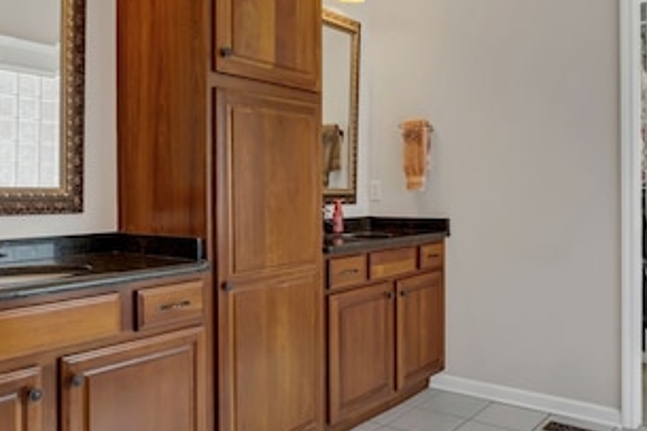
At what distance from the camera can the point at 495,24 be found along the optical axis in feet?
10.9

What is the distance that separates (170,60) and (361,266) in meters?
1.36

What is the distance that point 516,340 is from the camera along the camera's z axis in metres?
3.33

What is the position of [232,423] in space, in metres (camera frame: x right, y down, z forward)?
(-0.35, 0.80, 2.31)

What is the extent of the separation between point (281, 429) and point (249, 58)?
5.11ft

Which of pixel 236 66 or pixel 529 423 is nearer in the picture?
pixel 236 66

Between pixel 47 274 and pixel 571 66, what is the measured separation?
269 cm

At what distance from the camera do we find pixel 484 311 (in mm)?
3450

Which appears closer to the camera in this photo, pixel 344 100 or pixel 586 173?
pixel 586 173

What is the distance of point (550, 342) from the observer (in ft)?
10.5

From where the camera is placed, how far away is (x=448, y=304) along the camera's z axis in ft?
11.8

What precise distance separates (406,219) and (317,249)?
1.17 m

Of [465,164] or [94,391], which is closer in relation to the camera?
[94,391]

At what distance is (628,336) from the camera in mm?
2941

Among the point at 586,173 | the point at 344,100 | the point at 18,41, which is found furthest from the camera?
the point at 344,100

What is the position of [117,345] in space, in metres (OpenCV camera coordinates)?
(-0.66, 0.42, 1.93)

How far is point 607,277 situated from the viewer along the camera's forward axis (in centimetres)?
299

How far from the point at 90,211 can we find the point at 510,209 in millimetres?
2214

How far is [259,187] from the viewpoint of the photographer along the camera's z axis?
240 cm

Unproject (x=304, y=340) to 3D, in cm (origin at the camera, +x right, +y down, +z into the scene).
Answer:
(-8, 56, 264)

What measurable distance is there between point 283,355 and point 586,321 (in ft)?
5.48

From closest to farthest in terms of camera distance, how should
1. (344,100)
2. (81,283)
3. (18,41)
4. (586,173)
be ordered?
(81,283) < (18,41) < (586,173) < (344,100)

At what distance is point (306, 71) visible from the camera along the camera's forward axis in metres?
2.61
